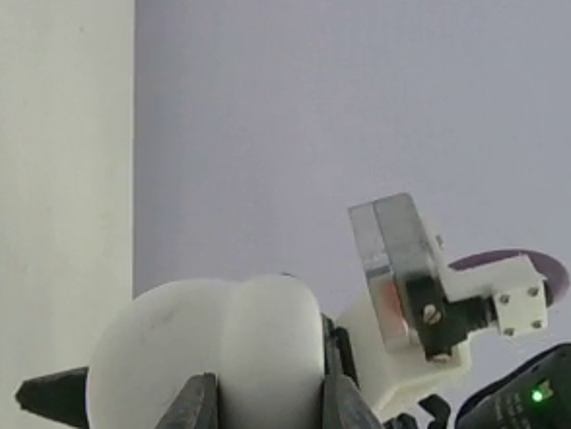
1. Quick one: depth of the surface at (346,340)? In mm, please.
Roughly 285 mm
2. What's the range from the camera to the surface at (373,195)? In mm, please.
Roughly 860 mm
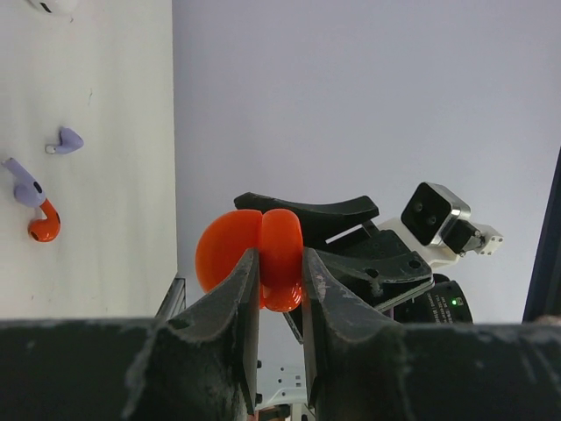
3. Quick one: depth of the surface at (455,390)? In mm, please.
Roughly 31 mm
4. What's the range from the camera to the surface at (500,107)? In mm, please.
Roughly 783 mm
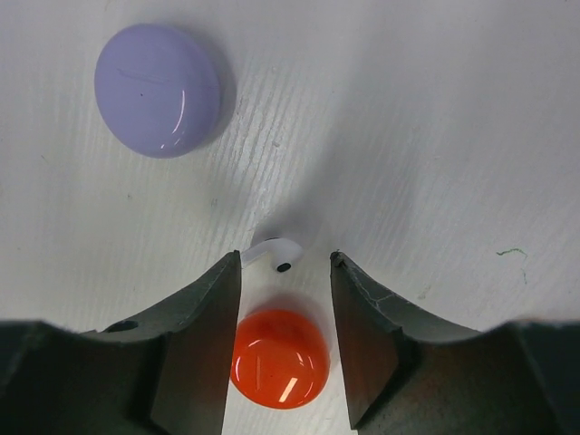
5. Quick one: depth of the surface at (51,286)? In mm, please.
Roughly 194 mm
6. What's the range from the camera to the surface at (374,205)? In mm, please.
Roughly 143 mm
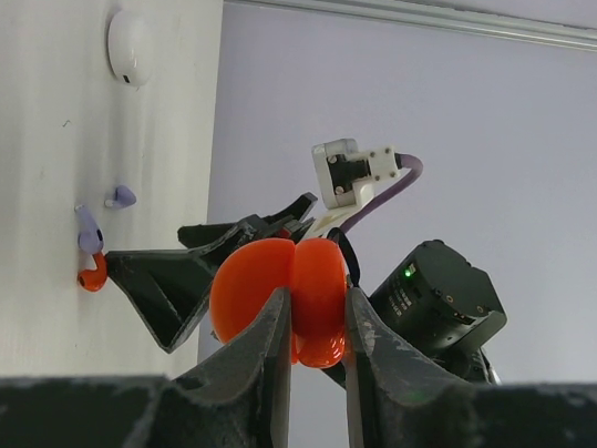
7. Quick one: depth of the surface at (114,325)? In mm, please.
Roughly 343 mm
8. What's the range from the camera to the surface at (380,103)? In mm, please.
Roughly 822 mm
